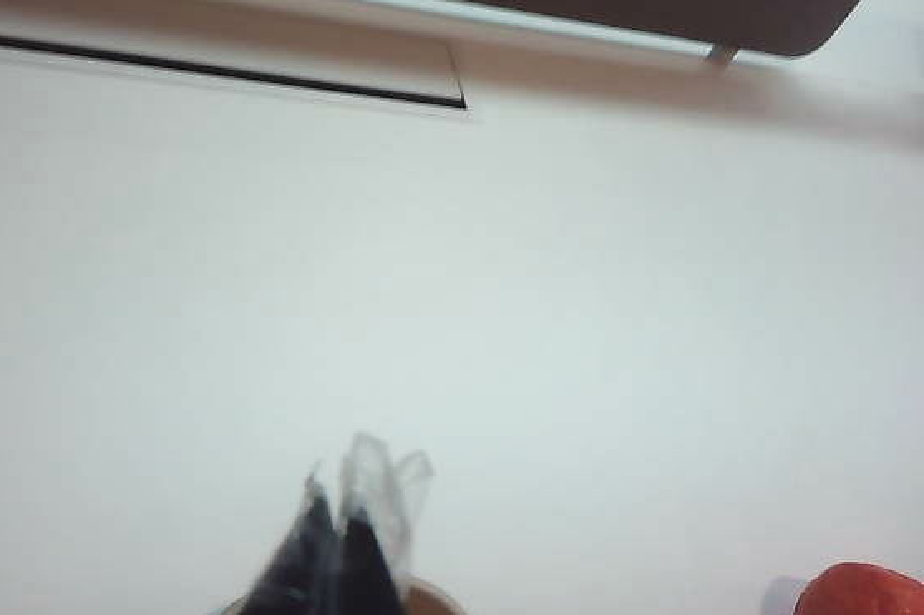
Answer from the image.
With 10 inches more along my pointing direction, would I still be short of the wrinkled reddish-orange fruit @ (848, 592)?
No

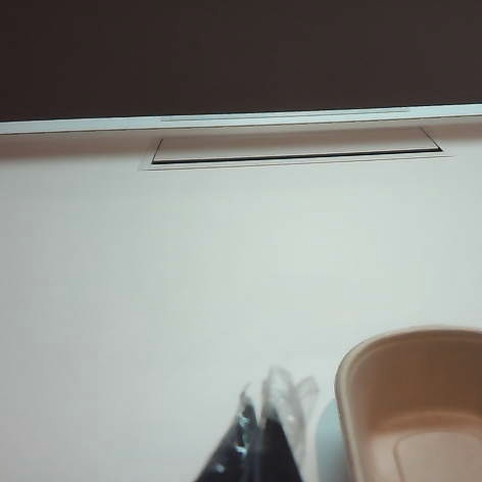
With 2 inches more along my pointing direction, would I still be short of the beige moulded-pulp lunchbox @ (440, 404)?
Yes

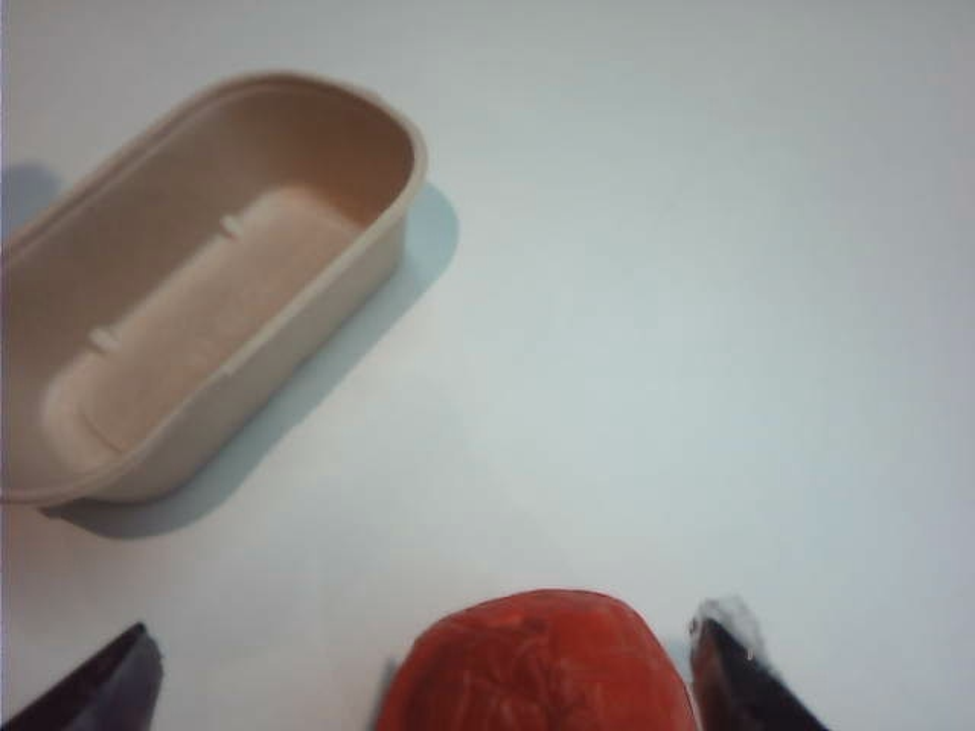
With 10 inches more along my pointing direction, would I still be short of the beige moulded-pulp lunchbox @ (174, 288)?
No

